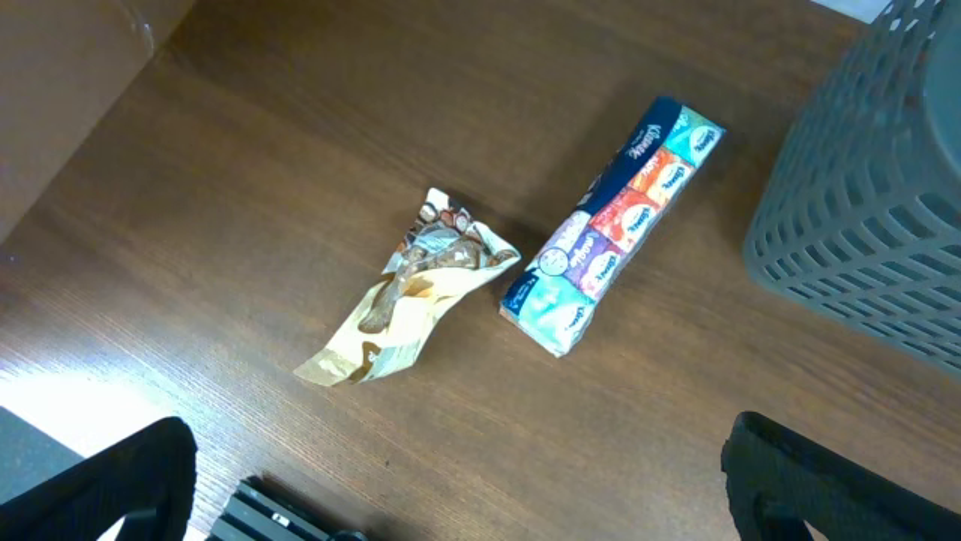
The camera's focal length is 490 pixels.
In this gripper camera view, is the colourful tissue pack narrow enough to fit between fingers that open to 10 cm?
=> Yep
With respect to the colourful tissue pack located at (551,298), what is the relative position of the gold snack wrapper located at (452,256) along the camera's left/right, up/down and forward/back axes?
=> Left: 8.6 cm, up: 3.7 cm and forward: 1.8 cm
